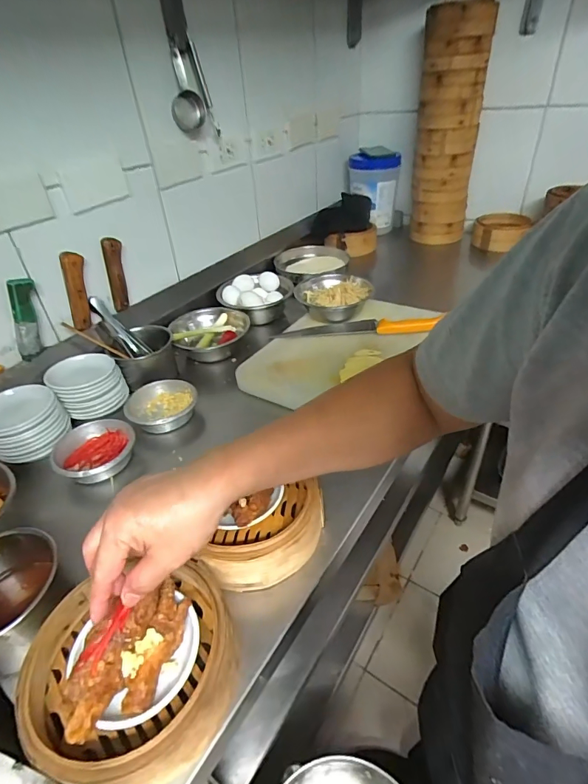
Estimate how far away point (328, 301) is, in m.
0.888
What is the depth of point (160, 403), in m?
0.691
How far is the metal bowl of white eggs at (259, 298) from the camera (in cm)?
97.0
